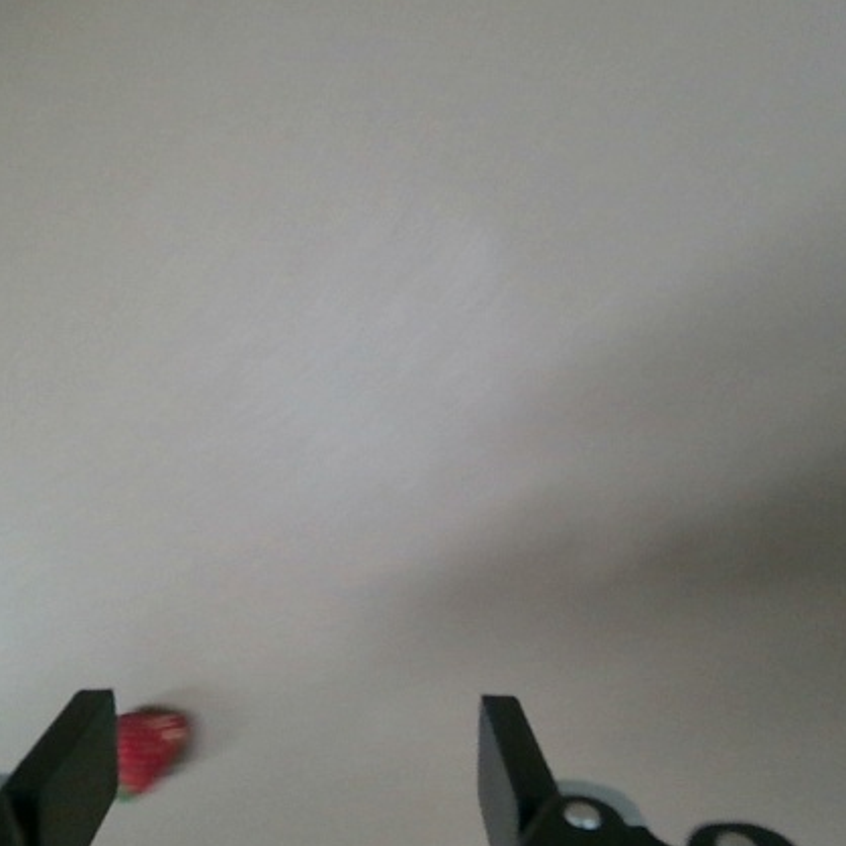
Prompt: So is the strawberry at column 152, row 733 left of the fingers, or right of them? Answer in a sentence.
Response: From the hand's current position, the strawberry at column 152, row 733 is to the left.

Prompt: Say whether I should move up or down, in my camera's view, to point at the strawberry at column 152, row 733. Answer in a sentence.
Response: In this camera frame, the fingers aim at the strawberry at column 152, row 733 once they move down.

Prompt: How far forward, along the gripper's axis, is the strawberry at column 152, row 733 from the tips of the jaws? Answer in a sentence.
Response: Ignoring sideways offset, the strawberry at column 152, row 733 is ahead of the fingertips along the gripper's pointing direction by 14.2 centimetres.

